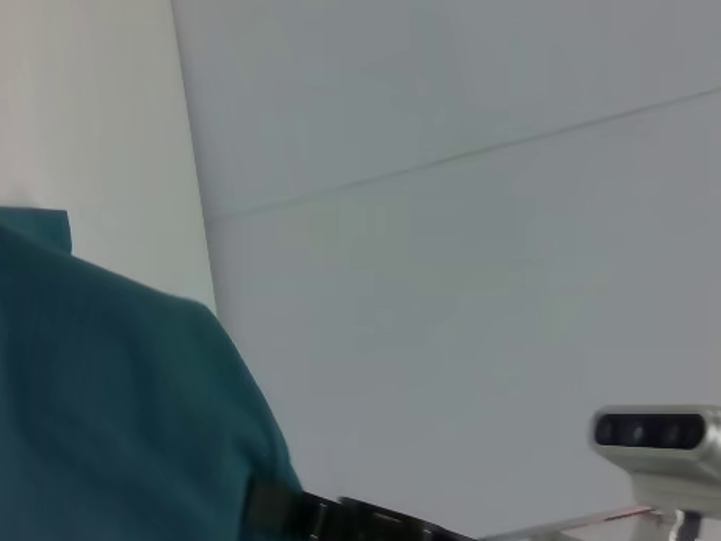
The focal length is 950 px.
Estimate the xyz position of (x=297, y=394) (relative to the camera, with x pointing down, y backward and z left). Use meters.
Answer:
(0.117, -0.898, 0.060)

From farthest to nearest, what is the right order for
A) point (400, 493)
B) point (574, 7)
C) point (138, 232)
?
point (574, 7), point (400, 493), point (138, 232)

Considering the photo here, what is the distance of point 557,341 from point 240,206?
0.349 m

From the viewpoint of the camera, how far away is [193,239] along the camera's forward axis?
910mm

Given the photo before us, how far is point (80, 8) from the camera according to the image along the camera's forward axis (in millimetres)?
681

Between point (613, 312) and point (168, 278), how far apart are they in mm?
399

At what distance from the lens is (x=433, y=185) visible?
961 millimetres

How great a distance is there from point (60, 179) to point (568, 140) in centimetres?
56.2

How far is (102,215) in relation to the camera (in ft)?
1.984

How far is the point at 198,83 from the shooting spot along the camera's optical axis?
1058 mm

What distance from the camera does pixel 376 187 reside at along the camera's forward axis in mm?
973

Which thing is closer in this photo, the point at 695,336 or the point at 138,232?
the point at 138,232

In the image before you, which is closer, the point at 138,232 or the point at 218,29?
the point at 138,232

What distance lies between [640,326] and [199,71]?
543 millimetres

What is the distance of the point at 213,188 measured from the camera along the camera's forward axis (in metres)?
1.005

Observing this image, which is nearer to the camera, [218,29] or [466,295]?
[466,295]

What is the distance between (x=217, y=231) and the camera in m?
0.984

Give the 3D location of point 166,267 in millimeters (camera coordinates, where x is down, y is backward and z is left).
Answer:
(-3, -761, 156)

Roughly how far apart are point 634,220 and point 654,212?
0.063ft

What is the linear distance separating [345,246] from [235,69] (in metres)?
0.257

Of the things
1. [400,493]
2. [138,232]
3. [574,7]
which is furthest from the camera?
[574,7]

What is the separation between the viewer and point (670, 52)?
96.4 cm

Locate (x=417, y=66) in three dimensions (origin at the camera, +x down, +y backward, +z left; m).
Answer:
(-0.215, -1.016, -0.060)
